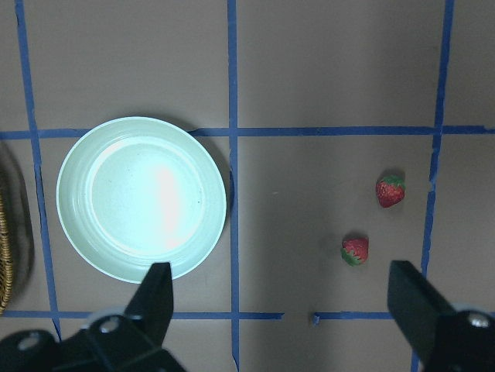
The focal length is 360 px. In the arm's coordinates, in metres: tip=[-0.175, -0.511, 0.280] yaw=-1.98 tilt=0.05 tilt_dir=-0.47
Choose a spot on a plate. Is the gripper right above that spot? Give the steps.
Plate: at (141, 201)
Going straight down, the gripper lands at: (268, 179)
Error right in the picture ≈ -0.151 m
Error up in the picture ≈ -0.023 m
Picture right, in the arm's axes = (cos(yaw), sin(yaw)) = (cos(-1.98), sin(-1.98)) = (-0.398, -0.917)
Picture up, in the arm's axes = (-sin(yaw), cos(yaw)) = (0.917, -0.398)
Move = error right * picture right + error up * picture up = -0.151 * (-0.398, -0.917) + (-0.023) * (0.917, -0.398) = (0.039, 0.148) m
Target = tip + move = (-0.175, -0.511) + (0.039, 0.148) = (-0.136, -0.363) m
Length of the move = sqrt(0.039^2 + 0.148^2) = 0.153 m
Lined up (within 0.02 m)? 0.153 >= 0.02, so no
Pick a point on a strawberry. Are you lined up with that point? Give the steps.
Strawberry: at (390, 187)
Going straight down, the gripper lands at: (268, 179)
Error right in the picture ≈ 0.137 m
Error up in the picture ≈ -0.007 m
Picture right, in the arm's axes = (cos(yaw), sin(yaw)) = (cos(-1.98), sin(-1.98)) = (-0.398, -0.917)
Picture up, in the arm's axes = (-sin(yaw), cos(yaw)) = (0.917, -0.398)
Move = error right * picture right + error up * picture up = 0.137 * (-0.398, -0.917) + (-0.007) * (0.917, -0.398) = (-0.061, -0.123) m
Target = tip + move = (-0.175, -0.511) + (-0.061, -0.123) = (-0.236, -0.634) m
Length of the move = sqrt((-0.061)^2 + (-0.123)^2) = 0.137 m
Lined up (within 0.02 m)? 0.137 >= 0.02, so no
